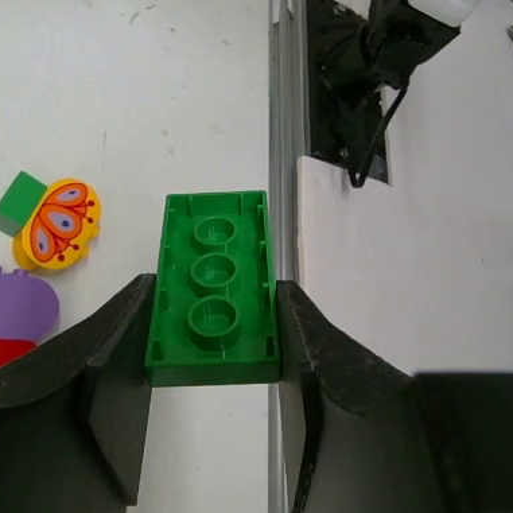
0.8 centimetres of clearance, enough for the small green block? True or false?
false

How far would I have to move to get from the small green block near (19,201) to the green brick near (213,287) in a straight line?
Approximately 22.9 centimetres.

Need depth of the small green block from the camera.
I'd say 32.7 centimetres.

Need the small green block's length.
4.0 centimetres end to end.

